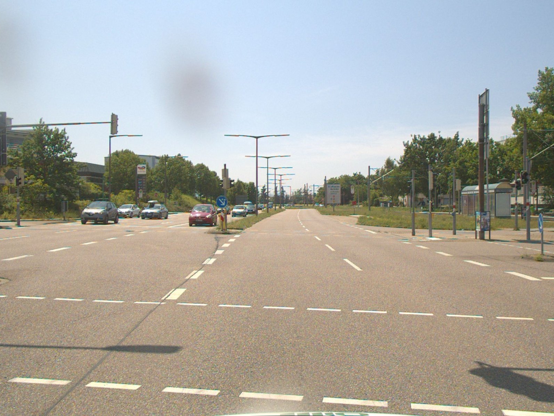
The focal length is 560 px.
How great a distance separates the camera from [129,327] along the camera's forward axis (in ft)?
23.2

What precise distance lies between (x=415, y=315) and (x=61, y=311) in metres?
5.07

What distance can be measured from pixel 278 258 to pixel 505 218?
34.0 m

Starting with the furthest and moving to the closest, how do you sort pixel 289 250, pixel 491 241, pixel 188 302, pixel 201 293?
pixel 491 241
pixel 289 250
pixel 201 293
pixel 188 302

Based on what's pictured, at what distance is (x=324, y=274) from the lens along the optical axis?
12.5 meters

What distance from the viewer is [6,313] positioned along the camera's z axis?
7880 mm

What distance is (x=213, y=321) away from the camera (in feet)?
24.6

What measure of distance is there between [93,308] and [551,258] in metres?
13.5

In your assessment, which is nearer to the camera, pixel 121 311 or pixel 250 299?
pixel 121 311

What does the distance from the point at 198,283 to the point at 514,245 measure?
15178 mm

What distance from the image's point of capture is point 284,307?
8.47 metres

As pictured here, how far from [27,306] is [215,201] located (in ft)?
71.2

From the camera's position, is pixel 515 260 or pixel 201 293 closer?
pixel 201 293

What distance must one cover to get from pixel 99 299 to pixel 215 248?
10858 millimetres

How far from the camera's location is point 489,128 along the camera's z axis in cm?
2558

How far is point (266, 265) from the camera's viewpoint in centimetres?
1437

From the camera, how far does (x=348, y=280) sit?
456 inches

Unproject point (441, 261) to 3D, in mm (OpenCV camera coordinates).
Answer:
(4637, 1453, 15647)

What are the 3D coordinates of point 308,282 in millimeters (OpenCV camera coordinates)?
(644, 1423, 11309)

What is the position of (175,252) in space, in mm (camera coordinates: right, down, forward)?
(-3256, 1361, 18124)

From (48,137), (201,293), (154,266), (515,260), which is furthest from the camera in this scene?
(48,137)

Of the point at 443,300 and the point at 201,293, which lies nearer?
the point at 443,300

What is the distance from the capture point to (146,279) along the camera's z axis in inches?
458
